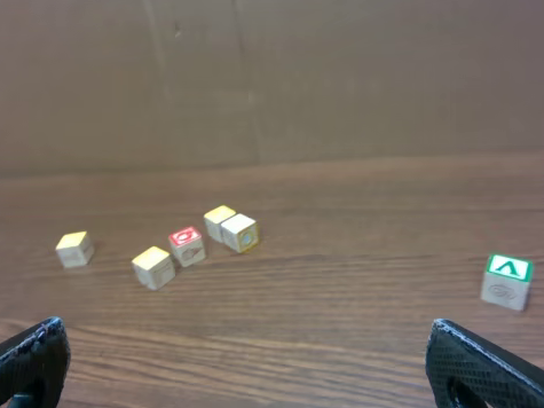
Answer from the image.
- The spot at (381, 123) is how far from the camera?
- roughly 57.7 cm
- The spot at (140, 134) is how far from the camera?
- roughly 66.6 cm
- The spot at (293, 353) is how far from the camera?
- roughly 29.9 cm
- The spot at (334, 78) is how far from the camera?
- roughly 55.9 cm
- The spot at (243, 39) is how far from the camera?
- roughly 55.6 cm
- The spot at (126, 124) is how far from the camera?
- roughly 66.2 cm
